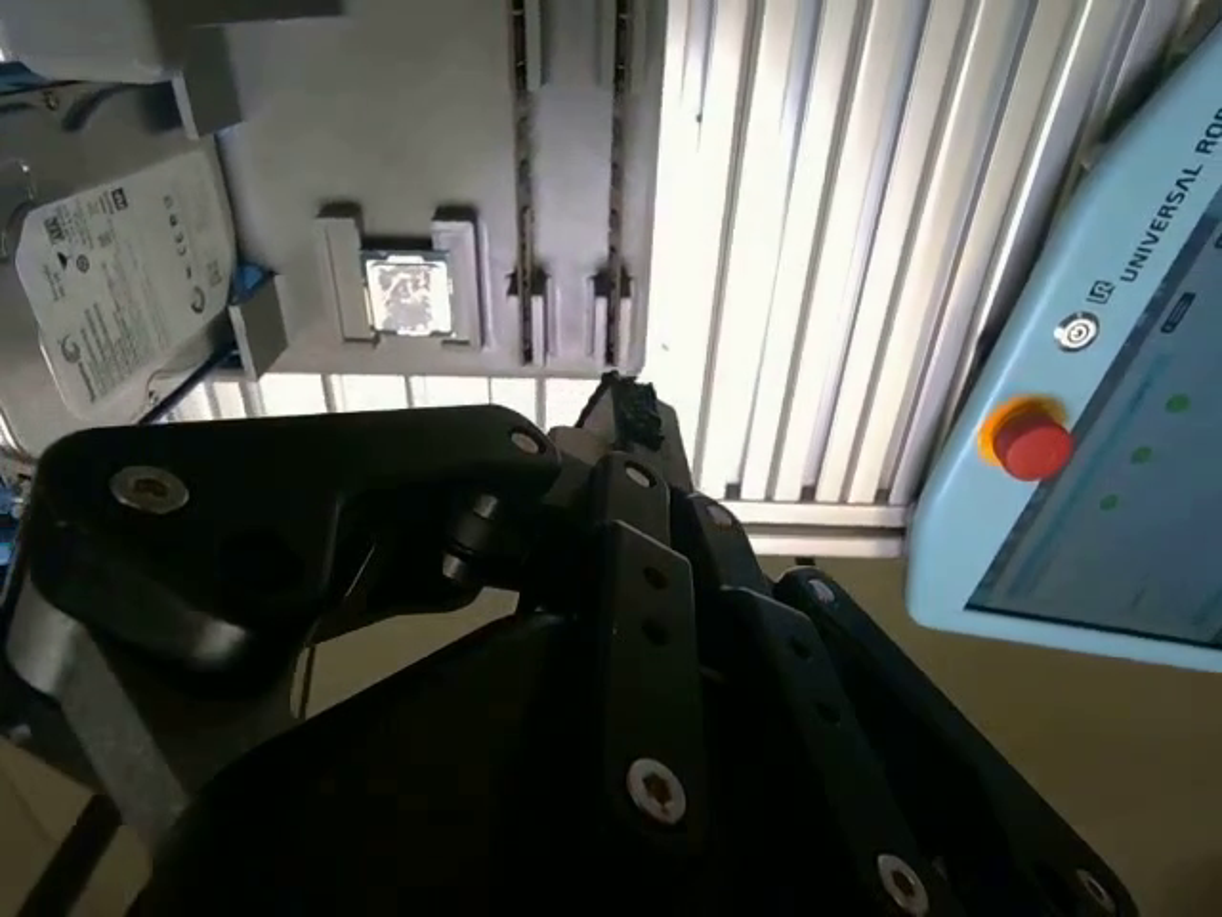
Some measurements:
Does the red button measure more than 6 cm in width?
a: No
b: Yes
a

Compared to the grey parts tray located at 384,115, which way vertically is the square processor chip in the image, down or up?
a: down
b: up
a

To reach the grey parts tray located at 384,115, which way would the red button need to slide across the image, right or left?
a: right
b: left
b

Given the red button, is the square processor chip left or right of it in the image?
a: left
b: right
a

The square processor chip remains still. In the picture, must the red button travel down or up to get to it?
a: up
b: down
a

